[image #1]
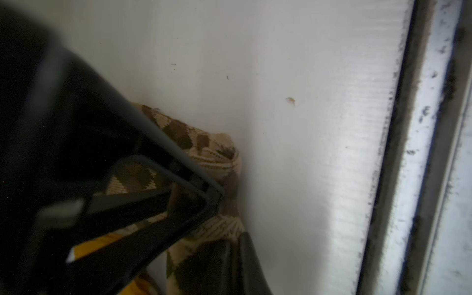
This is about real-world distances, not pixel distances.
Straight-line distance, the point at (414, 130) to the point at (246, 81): 4 inches.
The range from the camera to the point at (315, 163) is 4 inches.
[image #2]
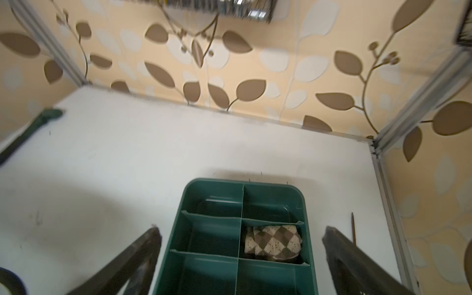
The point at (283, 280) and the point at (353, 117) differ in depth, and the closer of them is the point at (283, 280).
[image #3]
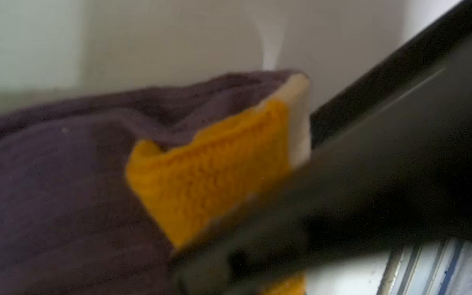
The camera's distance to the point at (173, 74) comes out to 3 inches.
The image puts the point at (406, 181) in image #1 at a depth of 3 inches.
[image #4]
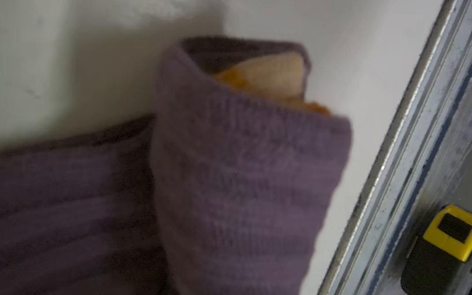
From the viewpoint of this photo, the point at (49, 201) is 3 inches away.
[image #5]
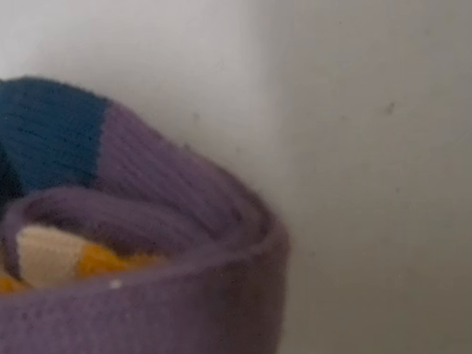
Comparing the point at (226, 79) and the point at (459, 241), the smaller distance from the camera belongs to the point at (226, 79).
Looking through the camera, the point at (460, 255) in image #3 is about 7 inches away.
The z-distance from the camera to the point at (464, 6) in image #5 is 6 inches.
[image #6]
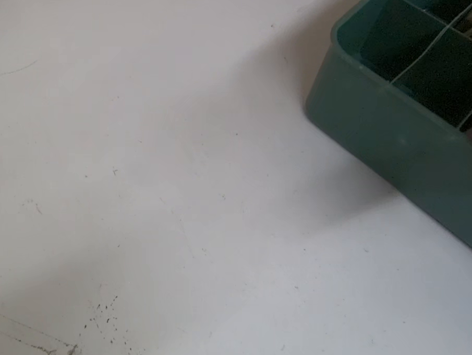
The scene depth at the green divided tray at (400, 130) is 13 inches.
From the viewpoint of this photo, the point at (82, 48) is 16 inches away.
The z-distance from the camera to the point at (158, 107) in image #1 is 5 inches.
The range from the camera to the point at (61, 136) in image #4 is 3 inches.
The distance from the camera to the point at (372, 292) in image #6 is 13 inches.
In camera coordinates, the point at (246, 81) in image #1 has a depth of 4 inches.
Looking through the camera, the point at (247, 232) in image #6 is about 13 inches away.
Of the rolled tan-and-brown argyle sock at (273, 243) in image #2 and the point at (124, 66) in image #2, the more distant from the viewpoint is the point at (124, 66) in image #2.
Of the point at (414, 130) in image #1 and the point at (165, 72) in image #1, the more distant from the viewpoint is the point at (165, 72) in image #1.
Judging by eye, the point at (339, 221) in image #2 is 15 inches from the camera.
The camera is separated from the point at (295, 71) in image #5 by 5 inches.
